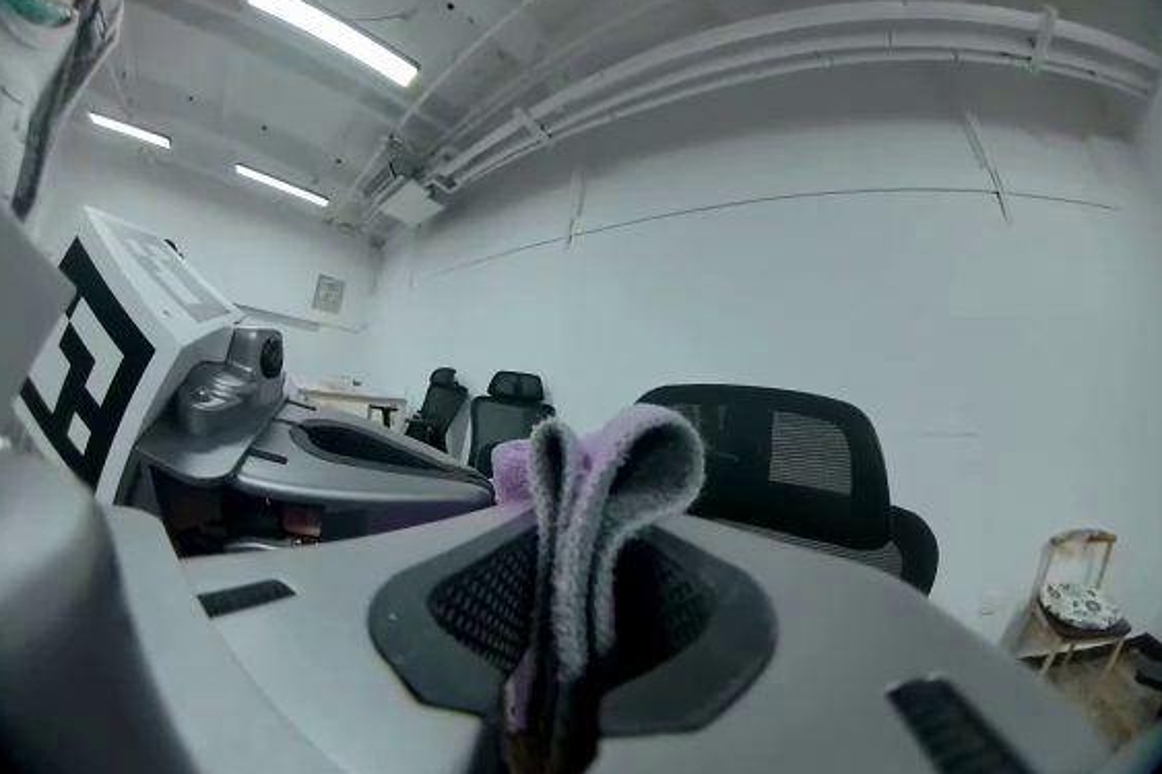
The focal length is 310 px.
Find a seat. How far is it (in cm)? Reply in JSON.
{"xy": [514, 405], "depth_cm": 185.1}
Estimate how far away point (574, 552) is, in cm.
6.7
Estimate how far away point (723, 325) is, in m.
1.372
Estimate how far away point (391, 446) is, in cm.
12.8
